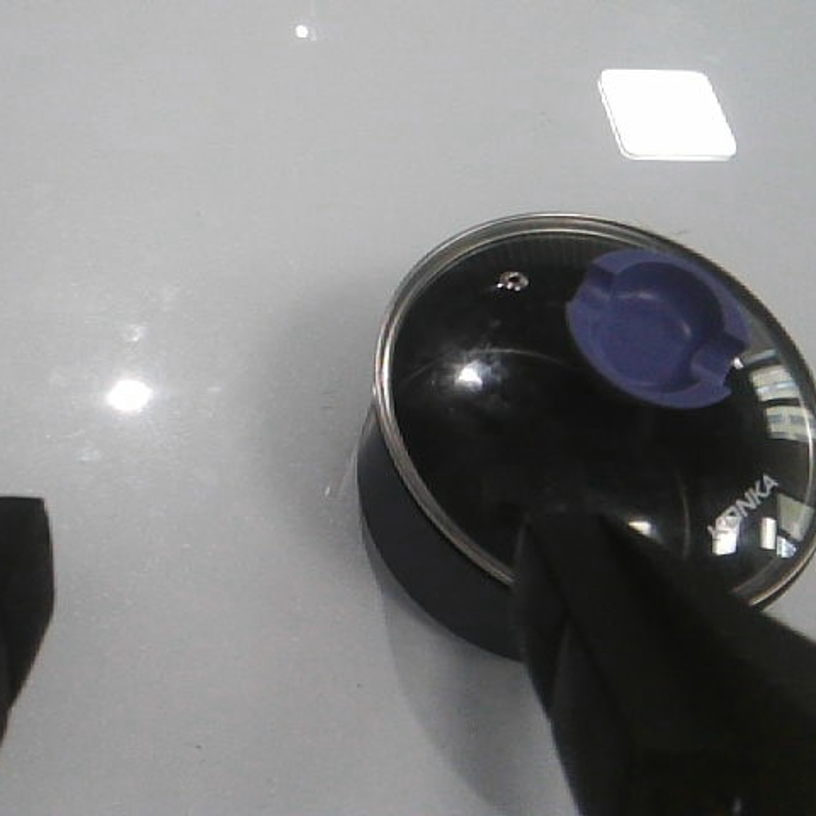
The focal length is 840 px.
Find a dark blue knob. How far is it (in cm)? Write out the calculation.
Pixel: (653, 322)
Edges: (575, 294), (735, 358)
Size in the image = √((735 - 575)² + (358 - 294)²) = 172 px
True size ≈ 5.6 cm
Depth = focal length · true size / size in the image = 840 · 5.6 / 172 = 27.3 cm
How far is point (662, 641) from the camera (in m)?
0.088
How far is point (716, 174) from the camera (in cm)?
50.8
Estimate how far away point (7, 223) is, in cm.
44.3
